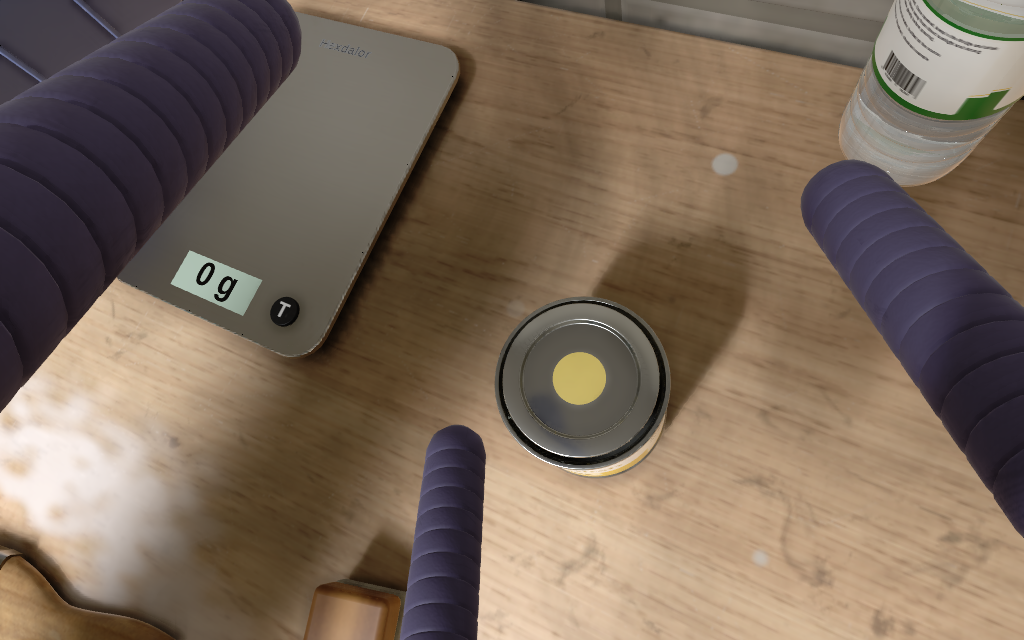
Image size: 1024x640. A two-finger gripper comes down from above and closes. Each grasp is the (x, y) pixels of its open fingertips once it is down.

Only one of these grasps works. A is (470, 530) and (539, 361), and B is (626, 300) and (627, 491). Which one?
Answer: B

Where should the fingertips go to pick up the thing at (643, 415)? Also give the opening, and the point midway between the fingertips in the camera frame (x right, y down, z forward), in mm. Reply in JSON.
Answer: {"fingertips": [[500, 436], [673, 344]], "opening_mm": 90, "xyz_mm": [34, 33, 282]}

